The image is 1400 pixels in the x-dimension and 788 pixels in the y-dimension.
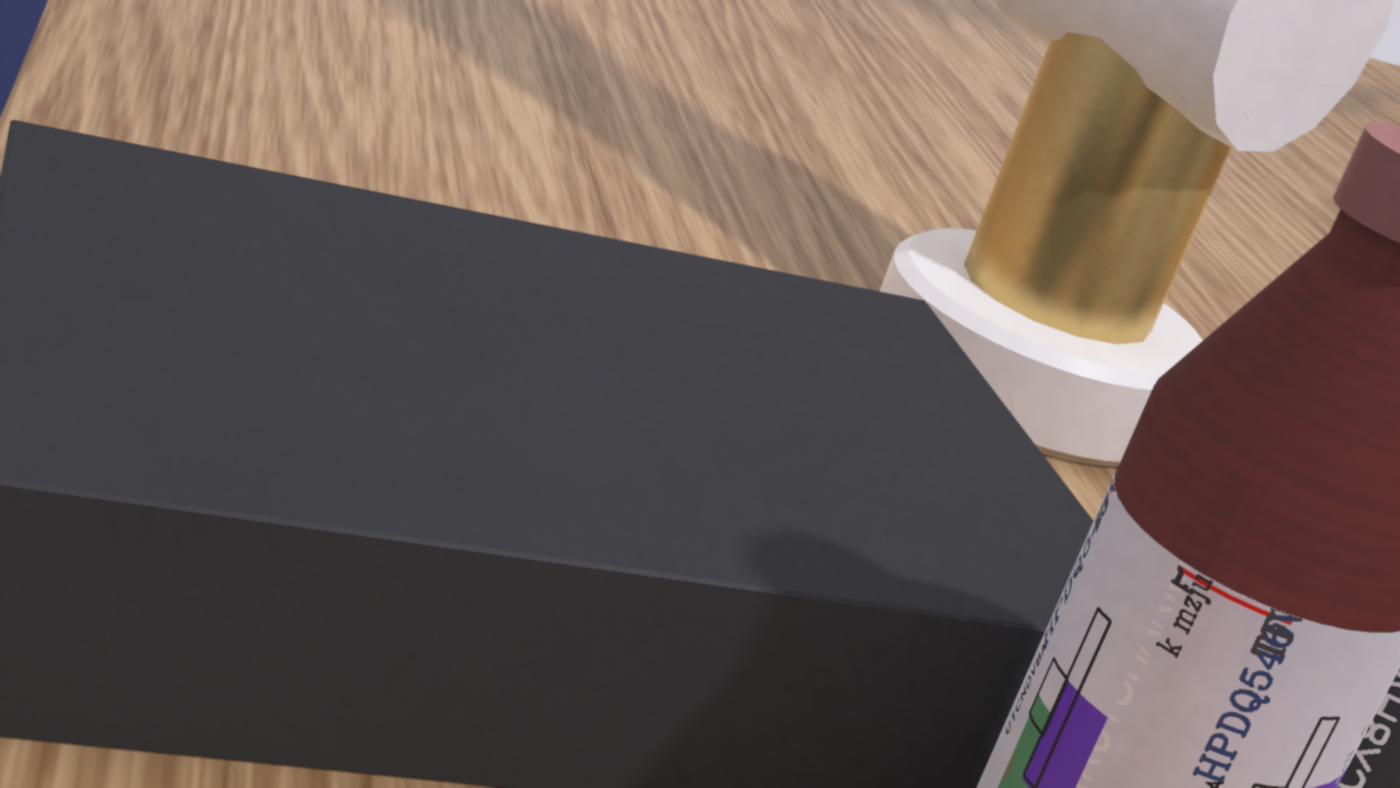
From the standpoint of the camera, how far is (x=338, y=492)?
0.404 meters

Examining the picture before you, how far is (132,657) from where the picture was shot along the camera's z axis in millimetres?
394

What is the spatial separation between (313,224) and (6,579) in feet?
0.528

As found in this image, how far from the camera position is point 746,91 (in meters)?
0.963

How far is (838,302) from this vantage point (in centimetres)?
58.4

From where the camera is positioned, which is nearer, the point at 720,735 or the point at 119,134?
the point at 720,735

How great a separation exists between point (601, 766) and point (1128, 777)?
0.378 ft

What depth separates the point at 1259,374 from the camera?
0.352 meters

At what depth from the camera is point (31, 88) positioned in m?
0.696

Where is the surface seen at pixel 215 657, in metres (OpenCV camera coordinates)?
(-0.092, 0.050, 0.399)

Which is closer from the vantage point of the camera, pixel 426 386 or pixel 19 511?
pixel 19 511

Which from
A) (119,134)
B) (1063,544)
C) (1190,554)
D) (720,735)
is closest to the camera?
(1190,554)

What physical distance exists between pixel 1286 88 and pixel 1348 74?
0.106 ft

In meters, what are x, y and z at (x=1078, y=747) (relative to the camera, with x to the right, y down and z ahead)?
(0.068, 0.063, 0.376)

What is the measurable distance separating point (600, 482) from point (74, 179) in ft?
0.513

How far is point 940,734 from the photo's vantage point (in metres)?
0.451

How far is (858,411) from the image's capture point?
0.519 meters

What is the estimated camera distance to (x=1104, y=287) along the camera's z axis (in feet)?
2.227

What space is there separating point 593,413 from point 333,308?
6.5 cm

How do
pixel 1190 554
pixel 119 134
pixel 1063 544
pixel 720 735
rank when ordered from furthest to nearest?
pixel 119 134, pixel 1063 544, pixel 720 735, pixel 1190 554

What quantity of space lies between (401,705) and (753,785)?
80mm

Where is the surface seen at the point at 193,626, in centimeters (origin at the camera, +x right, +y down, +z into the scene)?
(-9.5, 4.4, 39.4)

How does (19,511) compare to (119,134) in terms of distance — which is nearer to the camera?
(19,511)
